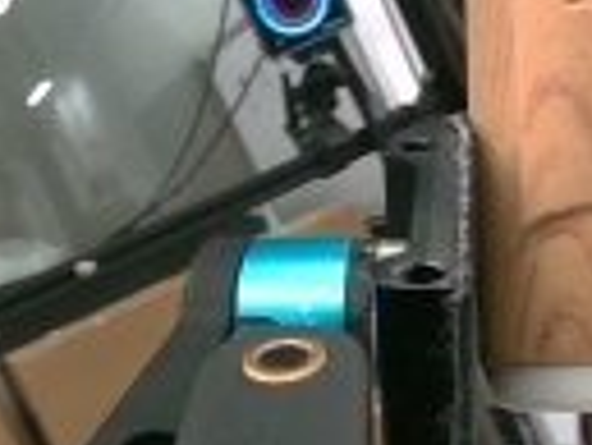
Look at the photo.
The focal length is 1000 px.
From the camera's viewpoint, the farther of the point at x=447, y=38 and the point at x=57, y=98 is the point at x=57, y=98.
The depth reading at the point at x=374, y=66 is 1.42 m.
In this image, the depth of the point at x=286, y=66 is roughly 1.40 m.
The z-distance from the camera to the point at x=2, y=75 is 2.70 m.
